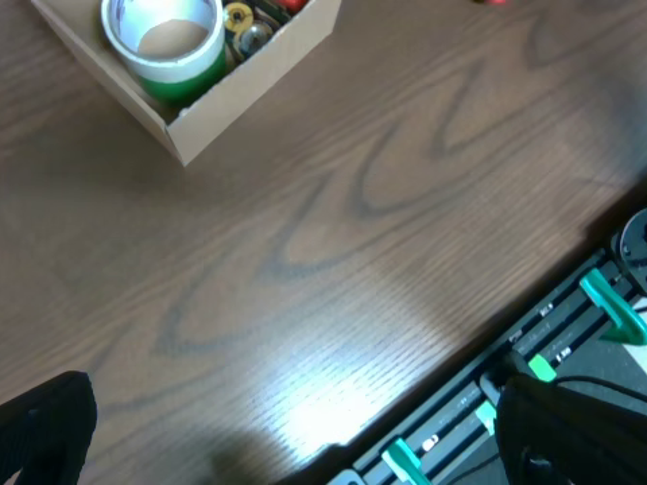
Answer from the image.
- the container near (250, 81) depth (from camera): 341 millimeters
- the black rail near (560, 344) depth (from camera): 398 millimeters
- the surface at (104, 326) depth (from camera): 358 millimeters
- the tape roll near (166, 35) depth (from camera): 391 millimeters
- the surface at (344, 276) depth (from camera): 395 millimeters
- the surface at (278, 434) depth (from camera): 371 millimeters
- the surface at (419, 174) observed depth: 416 millimeters
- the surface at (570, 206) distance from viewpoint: 437 millimeters
